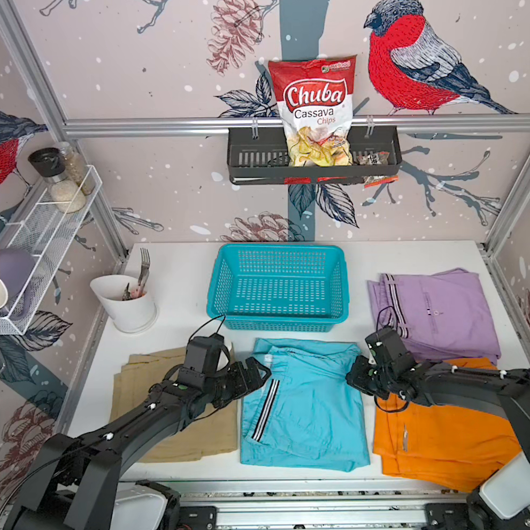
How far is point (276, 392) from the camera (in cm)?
90.2
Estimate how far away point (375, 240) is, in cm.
125.0
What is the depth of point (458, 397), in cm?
60.1
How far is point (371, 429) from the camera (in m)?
0.869
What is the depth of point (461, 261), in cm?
121.7
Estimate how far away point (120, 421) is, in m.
0.527
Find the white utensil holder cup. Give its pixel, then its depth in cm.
(109, 290), 101.7 cm
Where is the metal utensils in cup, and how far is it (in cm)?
(138, 290), 102.0 cm
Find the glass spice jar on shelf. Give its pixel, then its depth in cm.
(79, 174), 87.9 cm
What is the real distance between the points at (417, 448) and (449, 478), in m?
0.081
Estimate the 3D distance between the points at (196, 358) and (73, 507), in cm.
30.8
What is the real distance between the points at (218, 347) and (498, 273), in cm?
95.4
